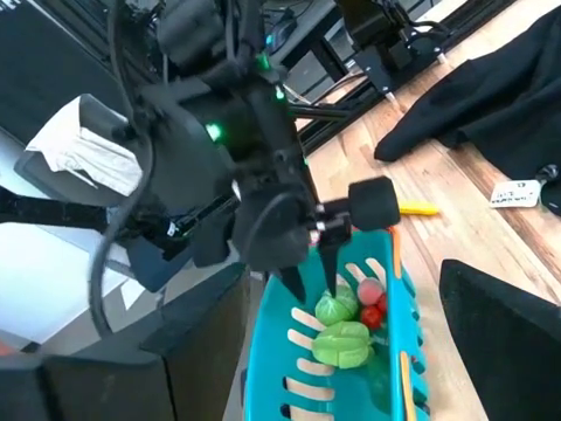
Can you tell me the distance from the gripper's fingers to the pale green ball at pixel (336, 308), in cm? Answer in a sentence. The Euclidean distance from the gripper fingertips to the pale green ball at pixel (336, 308) is 34.1 centimeters.
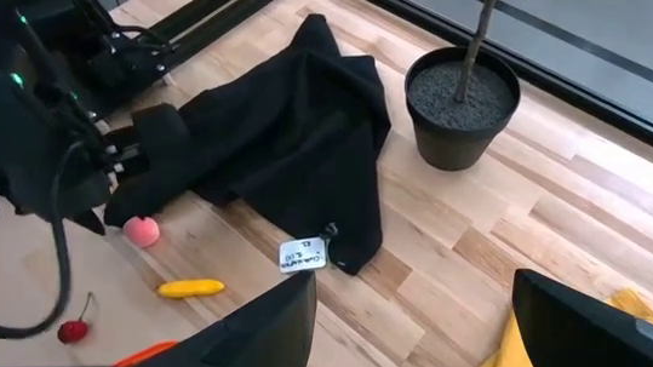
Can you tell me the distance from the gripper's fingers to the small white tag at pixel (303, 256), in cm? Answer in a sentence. The Euclidean distance from the gripper fingertips to the small white tag at pixel (303, 256) is 33.3 centimeters.
